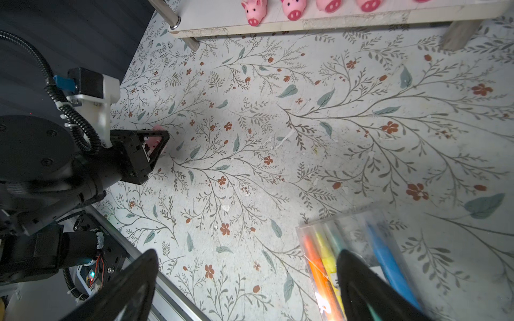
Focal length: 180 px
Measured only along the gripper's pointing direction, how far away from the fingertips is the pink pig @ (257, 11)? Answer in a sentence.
The forward offset of the pink pig @ (257, 11) from the gripper's fingertips along the tool axis is 26.4 cm.

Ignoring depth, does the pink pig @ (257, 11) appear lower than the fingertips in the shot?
No.

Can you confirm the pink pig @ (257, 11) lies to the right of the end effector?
Yes.

